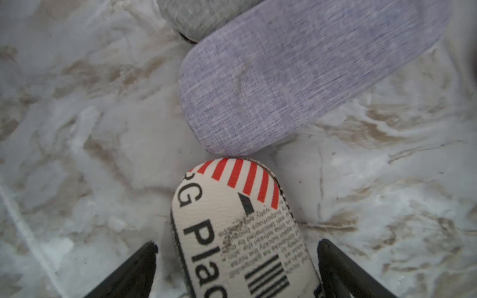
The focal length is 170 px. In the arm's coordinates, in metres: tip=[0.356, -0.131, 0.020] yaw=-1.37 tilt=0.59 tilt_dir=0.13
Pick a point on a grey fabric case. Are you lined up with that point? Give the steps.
Grey fabric case: at (295, 56)
Going straight down, the gripper lands at: (235, 249)
Error right in the picture ≈ 0.029 m
Error up in the picture ≈ 0.093 m
Picture right, in the arm's axes = (cos(yaw), sin(yaw)) = (cos(-1.37), sin(-1.37)) = (0.199, -0.980)
Picture up, in the arm's axes = (-sin(yaw), cos(yaw)) = (0.980, 0.199)
Move = error right · picture right + error up · picture up = 0.029 · (0.199, -0.980) + 0.093 · (0.980, 0.199) = (0.097, -0.010) m
Goal = tip + move = (0.356, -0.131) + (0.097, -0.010) = (0.453, -0.141) m
Distance to move = √(0.097² + (-0.010)²) = 0.098 m
Lined up (within 0.02 m)? 0.098 ≥ 0.02, so no
